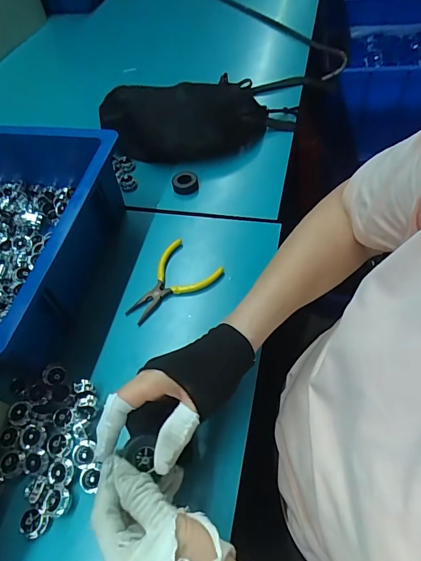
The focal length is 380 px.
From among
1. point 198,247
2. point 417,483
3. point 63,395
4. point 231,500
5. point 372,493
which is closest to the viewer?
point 417,483

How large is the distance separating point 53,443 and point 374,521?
0.950 feet

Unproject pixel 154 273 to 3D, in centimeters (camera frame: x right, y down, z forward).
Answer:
(-7.3, -0.9, 49.7)

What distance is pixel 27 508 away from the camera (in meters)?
0.336

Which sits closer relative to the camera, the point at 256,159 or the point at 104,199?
the point at 104,199

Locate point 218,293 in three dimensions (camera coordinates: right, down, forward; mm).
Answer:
(10, 15, 465)

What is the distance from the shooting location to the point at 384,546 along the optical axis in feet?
0.750

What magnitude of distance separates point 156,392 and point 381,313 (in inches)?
7.23

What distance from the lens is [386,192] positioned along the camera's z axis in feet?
1.058

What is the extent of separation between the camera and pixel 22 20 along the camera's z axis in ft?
3.491

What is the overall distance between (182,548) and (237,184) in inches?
18.86

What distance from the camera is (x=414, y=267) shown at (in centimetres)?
25.4

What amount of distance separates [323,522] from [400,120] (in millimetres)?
1105

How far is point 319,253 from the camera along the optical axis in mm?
378

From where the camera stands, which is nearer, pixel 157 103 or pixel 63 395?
pixel 63 395

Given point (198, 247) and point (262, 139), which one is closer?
point (198, 247)

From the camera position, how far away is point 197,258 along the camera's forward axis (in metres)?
0.493

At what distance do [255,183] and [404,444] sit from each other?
17.48 inches

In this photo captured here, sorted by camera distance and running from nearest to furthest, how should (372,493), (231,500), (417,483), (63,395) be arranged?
(417,483), (372,493), (231,500), (63,395)

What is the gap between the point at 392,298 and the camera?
268 mm

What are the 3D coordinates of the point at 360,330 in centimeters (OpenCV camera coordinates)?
(11.4, 3.8, 29.1)

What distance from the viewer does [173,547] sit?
0.812 feet

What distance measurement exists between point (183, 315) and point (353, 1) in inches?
46.66
